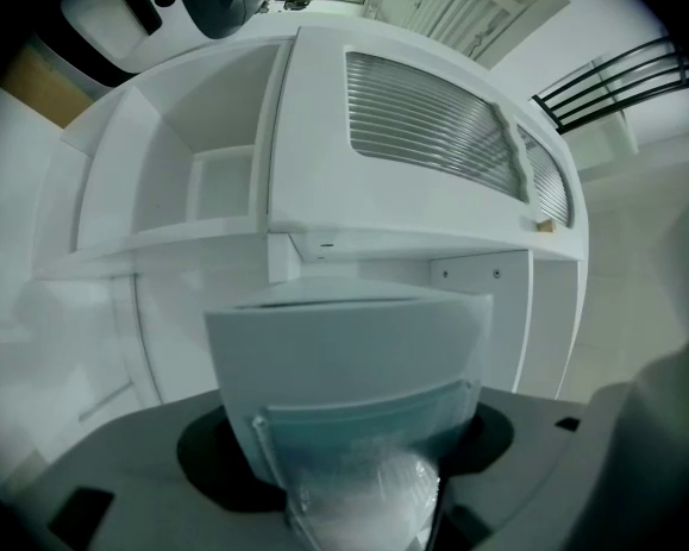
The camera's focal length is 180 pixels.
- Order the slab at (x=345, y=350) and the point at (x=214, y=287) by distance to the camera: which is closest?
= slab at (x=345, y=350)
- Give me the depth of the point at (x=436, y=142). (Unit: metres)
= 0.148
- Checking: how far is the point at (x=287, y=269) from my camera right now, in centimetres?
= 13.6
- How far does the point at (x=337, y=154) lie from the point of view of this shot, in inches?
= 4.9
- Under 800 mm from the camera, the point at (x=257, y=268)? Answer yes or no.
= Yes
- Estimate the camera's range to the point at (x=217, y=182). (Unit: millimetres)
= 340
